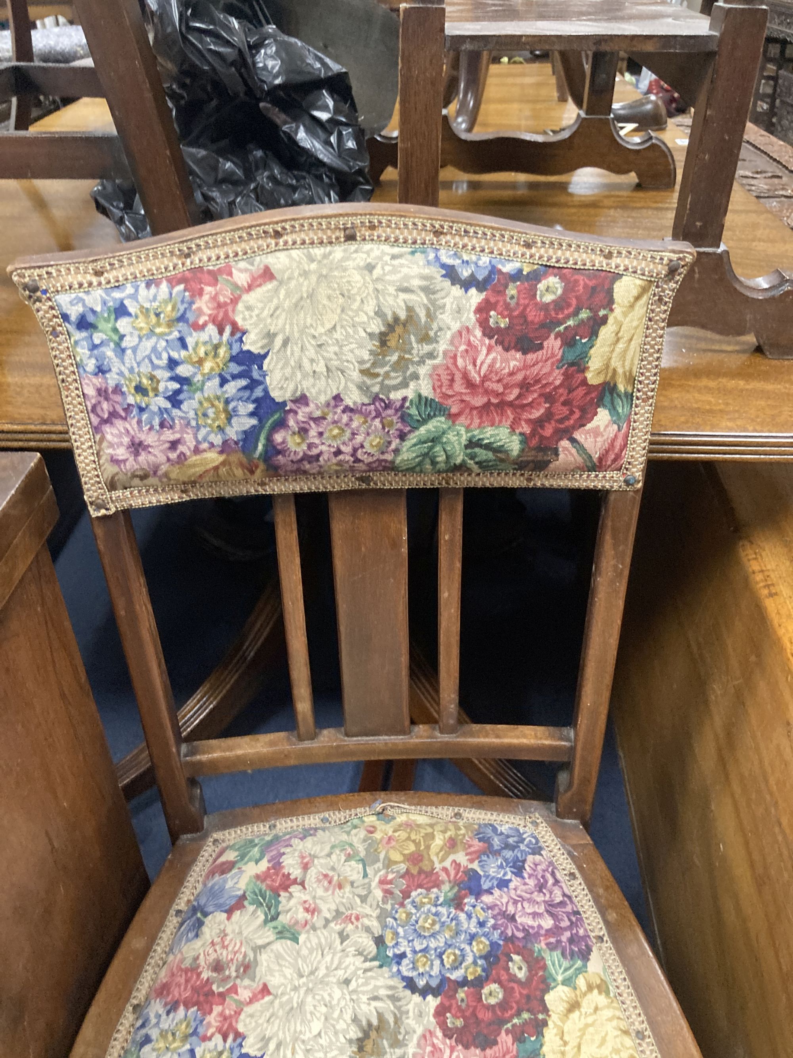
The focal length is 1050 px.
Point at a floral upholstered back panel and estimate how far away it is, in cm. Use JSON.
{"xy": [357, 354], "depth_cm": 69.4}
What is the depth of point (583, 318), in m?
0.69
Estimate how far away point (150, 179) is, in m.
0.92
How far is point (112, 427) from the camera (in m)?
0.71
